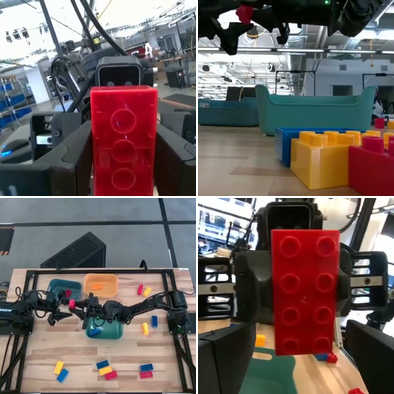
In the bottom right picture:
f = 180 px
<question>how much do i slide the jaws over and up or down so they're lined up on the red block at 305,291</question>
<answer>Right: 0.1 centimetres and up: 2.7 centimetres</answer>
